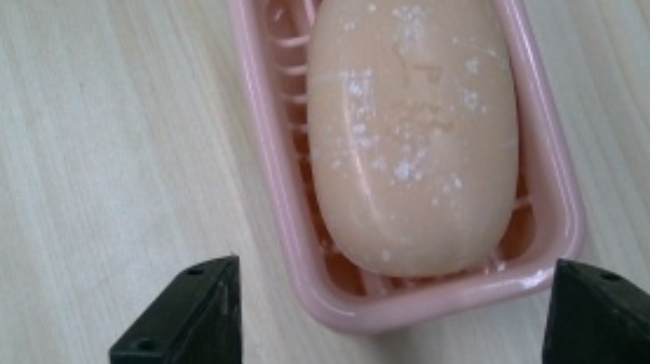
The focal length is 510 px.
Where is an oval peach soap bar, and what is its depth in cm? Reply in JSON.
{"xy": [411, 113], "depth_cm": 13.2}
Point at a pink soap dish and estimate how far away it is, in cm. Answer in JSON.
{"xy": [360, 301], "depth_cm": 13.9}
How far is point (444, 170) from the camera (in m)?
0.13
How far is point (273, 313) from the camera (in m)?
0.17
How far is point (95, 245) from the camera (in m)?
0.17
